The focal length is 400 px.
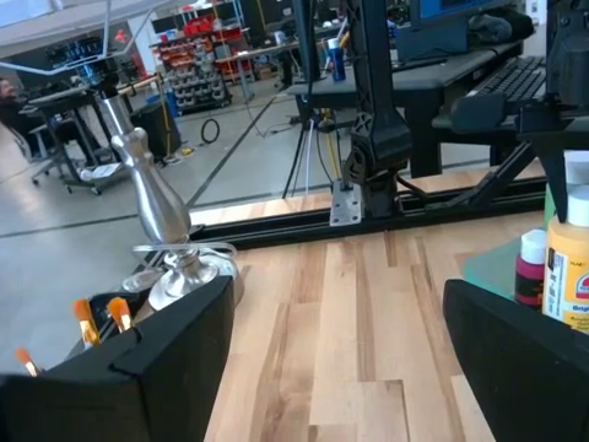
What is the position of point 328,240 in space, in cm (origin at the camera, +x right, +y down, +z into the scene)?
(5.4, 3.0, 63.1)

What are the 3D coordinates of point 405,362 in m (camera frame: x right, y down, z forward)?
(0.110, 0.140, 0.389)

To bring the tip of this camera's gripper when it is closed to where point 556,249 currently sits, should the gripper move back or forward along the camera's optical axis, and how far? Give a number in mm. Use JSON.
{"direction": "forward", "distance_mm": 191}

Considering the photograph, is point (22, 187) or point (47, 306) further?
point (22, 187)

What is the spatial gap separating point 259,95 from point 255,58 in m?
0.512

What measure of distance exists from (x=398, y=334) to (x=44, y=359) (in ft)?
6.697

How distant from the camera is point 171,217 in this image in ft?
1.608

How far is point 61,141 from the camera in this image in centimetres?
404.1

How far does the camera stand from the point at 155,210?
0.481 metres

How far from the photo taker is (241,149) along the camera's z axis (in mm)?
4210

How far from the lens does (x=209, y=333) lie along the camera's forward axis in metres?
0.086

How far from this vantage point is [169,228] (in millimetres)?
492

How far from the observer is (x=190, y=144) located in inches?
184.49

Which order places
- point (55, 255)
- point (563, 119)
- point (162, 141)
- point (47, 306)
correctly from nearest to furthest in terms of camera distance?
point (563, 119) → point (47, 306) → point (55, 255) → point (162, 141)

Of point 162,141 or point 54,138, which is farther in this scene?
point 162,141

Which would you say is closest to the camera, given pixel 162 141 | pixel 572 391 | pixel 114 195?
pixel 572 391

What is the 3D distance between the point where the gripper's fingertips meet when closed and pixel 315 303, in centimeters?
40.1

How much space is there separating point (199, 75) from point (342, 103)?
4982 millimetres

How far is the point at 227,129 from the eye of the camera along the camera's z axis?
4.948 metres

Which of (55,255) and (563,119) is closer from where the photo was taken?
(563,119)

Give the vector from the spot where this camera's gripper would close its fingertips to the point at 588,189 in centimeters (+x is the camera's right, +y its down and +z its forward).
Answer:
(20.8, -4.4, 18.1)

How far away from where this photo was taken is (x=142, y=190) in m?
0.474

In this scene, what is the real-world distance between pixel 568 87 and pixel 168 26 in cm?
585.4

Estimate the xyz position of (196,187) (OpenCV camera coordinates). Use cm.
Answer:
(-84.7, -29.2, 348.3)

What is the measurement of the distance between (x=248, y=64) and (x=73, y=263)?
149.78 inches

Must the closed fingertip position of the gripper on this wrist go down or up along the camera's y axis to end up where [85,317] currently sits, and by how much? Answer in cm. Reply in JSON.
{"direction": "down", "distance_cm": 5.3}

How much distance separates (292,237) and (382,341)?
0.865ft
